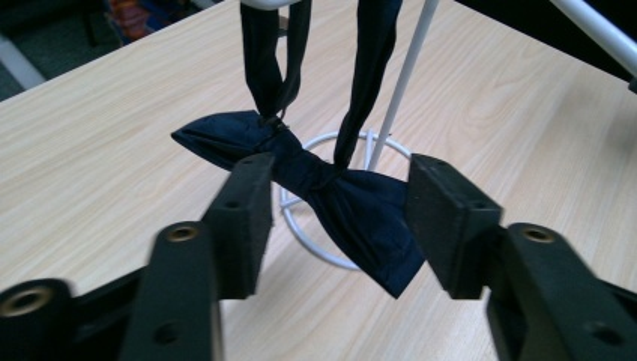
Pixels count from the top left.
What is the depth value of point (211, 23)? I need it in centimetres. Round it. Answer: 40 centimetres.
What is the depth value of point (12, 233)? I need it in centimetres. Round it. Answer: 24 centimetres.
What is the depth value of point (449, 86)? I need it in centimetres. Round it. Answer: 37 centimetres.
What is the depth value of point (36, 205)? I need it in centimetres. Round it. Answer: 25 centimetres.
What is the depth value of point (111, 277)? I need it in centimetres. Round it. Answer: 23 centimetres.
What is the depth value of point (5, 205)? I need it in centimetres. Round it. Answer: 25 centimetres.
